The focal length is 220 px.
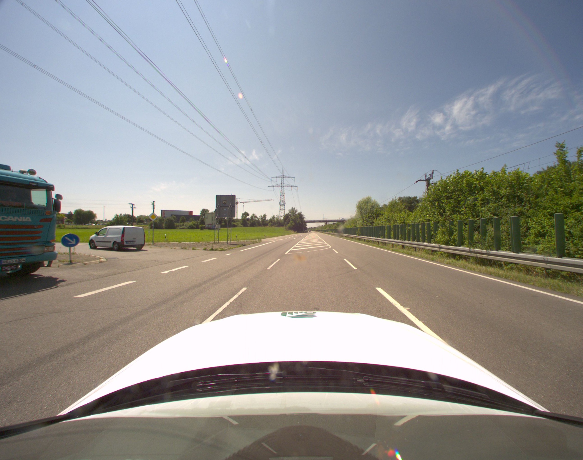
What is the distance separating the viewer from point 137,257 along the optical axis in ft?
40.9

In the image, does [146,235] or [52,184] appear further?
[146,235]

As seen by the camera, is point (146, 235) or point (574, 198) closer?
point (574, 198)

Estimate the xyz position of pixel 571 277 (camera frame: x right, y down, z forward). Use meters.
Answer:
(7.49, 1.32, 5.91)

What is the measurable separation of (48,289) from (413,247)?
1739 centimetres

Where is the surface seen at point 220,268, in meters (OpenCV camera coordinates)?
(-3.17, 1.65, 9.18)

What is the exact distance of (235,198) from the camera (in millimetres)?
24455

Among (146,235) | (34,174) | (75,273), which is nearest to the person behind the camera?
(34,174)

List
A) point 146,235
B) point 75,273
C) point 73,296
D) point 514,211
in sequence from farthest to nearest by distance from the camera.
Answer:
point 146,235 → point 514,211 → point 75,273 → point 73,296

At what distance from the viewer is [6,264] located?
6.09m

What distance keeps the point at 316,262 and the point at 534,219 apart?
885cm

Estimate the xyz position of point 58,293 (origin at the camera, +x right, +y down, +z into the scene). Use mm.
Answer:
(-6044, 1623, 5571)

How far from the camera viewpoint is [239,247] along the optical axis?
20358 millimetres

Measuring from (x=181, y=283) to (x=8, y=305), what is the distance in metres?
3.32

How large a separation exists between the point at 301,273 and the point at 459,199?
473 inches

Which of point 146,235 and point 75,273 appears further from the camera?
point 146,235

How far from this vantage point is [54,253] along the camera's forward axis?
282 inches

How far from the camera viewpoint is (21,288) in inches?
239

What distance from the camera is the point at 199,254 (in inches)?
578

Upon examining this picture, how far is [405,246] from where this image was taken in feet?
53.0

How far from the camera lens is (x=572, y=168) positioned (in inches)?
370

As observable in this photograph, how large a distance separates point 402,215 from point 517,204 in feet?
42.3

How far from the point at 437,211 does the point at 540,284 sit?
10.6m
